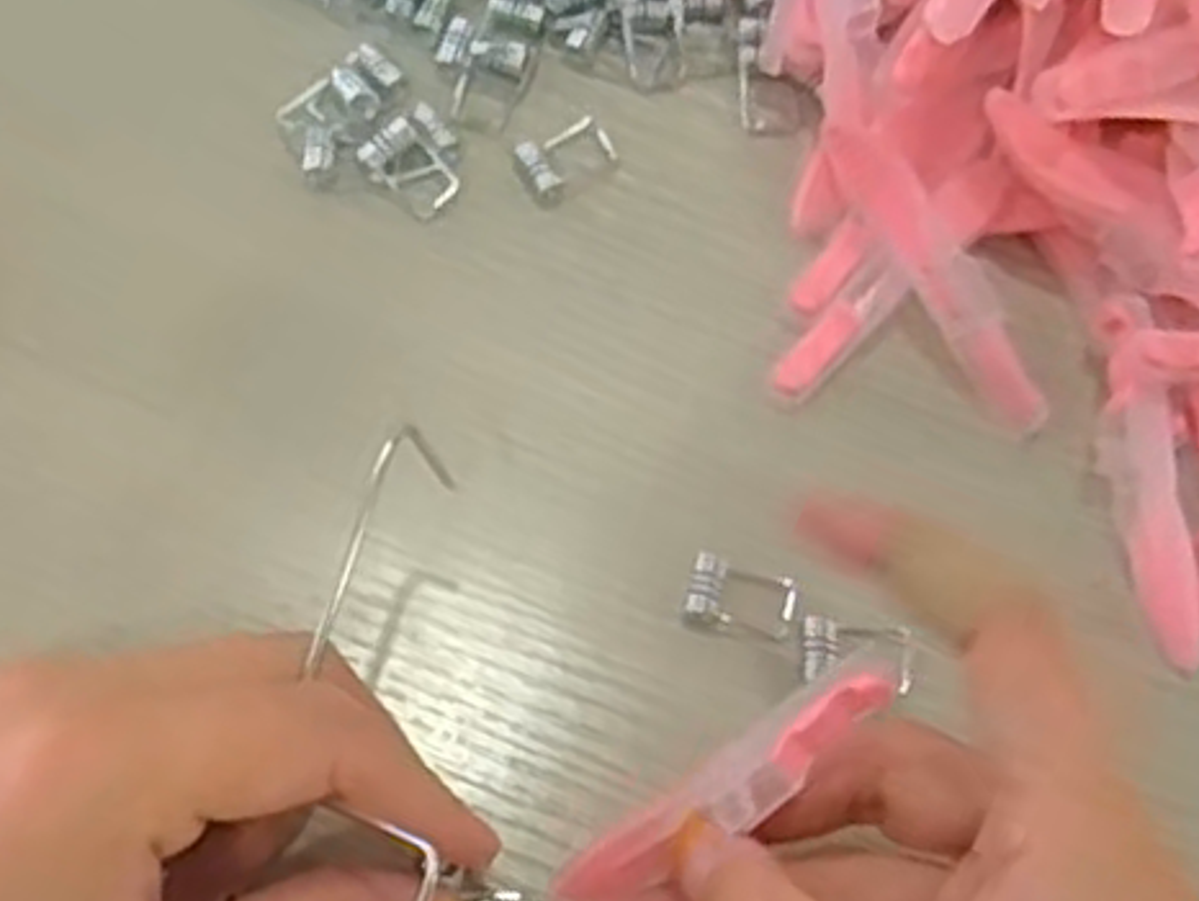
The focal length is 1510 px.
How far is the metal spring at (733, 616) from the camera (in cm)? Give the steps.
Edge pixels: (685, 588), (801, 610)
Actual size ≈ 2.5 cm
Size in pixels = √((801 - 685)² + (610 - 588)²) = 118 px
Distance from the camera = focal length · actual size / size in pixels = 1510 · 2.5 / 118 = 32.0 cm
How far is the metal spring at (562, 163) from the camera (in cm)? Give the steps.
Edge pixels: (520, 181), (610, 135)
Actual size ≈ 2.4 cm
Size in pixels = √((610 - 520)² + (181 - 135)²) = 101 px
Distance from the camera = focal length · actual size / size in pixels = 1510 · 2.4 / 101 = 35.9 cm
